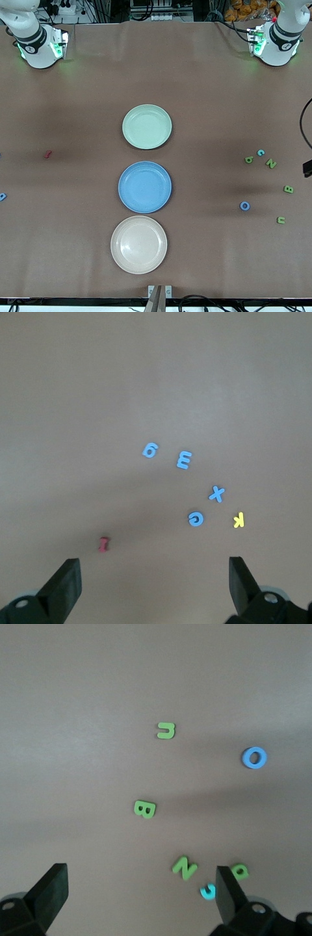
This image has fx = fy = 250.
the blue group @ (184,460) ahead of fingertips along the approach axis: 0.386 m.
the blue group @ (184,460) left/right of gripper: Right.
